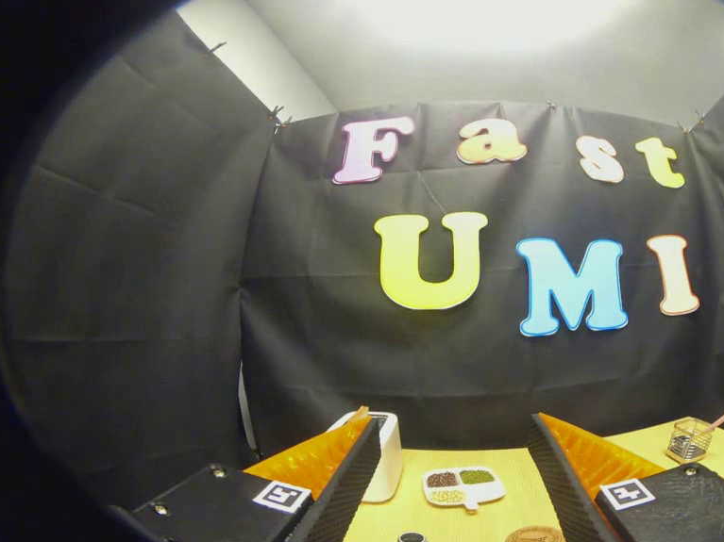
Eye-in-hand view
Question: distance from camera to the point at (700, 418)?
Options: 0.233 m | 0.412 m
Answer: 0.412 m

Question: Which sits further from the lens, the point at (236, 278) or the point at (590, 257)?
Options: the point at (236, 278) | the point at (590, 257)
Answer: the point at (236, 278)

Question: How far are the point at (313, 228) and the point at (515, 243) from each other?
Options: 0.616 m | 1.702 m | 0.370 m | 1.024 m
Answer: 0.616 m

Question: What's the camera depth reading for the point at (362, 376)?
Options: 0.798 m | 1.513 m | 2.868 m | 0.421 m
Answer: 0.798 m

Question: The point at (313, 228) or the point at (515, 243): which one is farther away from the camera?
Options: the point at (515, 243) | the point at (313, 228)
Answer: the point at (313, 228)

